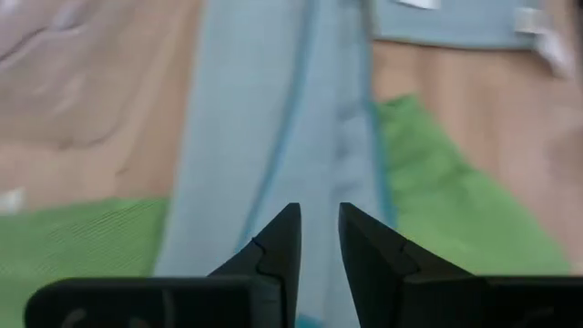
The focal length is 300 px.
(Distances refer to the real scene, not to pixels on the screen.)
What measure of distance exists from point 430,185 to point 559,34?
0.274 m

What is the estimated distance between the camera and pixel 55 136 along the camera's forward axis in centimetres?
23.3

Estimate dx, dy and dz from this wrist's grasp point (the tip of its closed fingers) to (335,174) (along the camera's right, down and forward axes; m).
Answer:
(0.022, -0.013, 0.118)

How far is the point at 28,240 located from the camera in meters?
0.155

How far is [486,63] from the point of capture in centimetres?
30.7

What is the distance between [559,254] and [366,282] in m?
0.224

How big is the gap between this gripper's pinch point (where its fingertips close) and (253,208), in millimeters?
126

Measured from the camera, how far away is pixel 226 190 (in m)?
0.233

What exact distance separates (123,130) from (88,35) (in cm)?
10.7

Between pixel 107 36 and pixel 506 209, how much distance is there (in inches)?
14.51

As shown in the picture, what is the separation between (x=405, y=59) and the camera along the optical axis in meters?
0.297

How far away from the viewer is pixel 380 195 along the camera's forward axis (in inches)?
8.47

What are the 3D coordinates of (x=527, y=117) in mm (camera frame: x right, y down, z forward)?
(232, -48, 288)

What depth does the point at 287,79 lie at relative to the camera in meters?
0.273

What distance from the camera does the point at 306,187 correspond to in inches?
8.85

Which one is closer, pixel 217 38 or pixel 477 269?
pixel 477 269

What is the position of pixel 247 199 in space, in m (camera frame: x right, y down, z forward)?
(-0.036, 0.025, 0.231)

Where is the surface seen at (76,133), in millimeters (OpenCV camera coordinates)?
(-176, -27, 235)

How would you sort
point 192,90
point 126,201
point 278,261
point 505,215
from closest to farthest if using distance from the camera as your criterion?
point 278,261 → point 126,201 → point 505,215 → point 192,90

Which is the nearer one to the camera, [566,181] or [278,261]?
[278,261]

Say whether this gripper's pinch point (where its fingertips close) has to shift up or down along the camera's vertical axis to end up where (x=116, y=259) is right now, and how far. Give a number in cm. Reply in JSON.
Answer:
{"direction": "down", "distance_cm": 3.3}

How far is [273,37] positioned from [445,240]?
235mm

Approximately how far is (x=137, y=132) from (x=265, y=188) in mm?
116

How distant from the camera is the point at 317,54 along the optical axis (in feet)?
0.933

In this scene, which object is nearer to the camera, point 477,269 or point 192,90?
point 477,269

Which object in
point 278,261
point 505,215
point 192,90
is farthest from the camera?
point 192,90

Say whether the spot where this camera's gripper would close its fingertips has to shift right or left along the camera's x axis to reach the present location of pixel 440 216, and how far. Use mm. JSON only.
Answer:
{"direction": "right", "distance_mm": 102}
